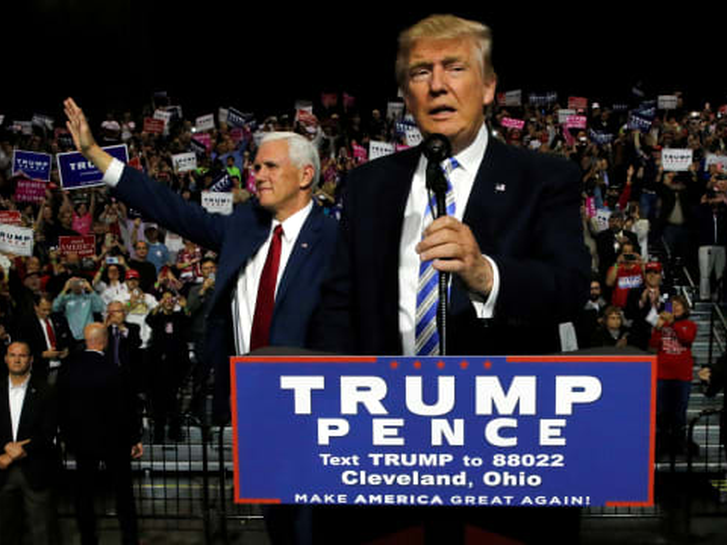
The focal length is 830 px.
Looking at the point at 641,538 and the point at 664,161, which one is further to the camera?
the point at 664,161

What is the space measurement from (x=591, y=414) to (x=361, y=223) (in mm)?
899

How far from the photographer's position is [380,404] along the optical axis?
1837 millimetres

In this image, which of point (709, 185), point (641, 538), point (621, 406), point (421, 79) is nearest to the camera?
point (621, 406)

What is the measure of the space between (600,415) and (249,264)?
2599 mm

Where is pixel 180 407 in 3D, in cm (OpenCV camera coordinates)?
(-239, 178, 1107)

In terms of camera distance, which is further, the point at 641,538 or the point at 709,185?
the point at 709,185

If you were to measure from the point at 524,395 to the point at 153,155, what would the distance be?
1689cm

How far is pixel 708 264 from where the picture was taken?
1322 cm

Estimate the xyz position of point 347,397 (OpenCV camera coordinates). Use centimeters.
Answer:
(-3, 27, 183)

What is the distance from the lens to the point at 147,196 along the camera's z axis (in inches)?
147

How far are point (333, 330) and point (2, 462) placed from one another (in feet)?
19.2

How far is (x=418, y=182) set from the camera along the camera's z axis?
239 centimetres

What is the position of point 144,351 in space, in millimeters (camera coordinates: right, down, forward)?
(-2771, 1009, 10738)

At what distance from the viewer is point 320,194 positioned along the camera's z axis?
11.9 metres

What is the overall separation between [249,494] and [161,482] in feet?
28.8

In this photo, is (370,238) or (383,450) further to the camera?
(370,238)

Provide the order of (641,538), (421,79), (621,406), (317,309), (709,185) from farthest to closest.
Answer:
(709,185)
(641,538)
(317,309)
(421,79)
(621,406)

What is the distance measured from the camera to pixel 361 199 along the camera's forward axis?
2.42m

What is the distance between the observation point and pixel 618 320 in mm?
10225

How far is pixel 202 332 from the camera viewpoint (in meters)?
10.7

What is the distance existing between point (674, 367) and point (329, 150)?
10.8m

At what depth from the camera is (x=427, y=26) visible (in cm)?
227
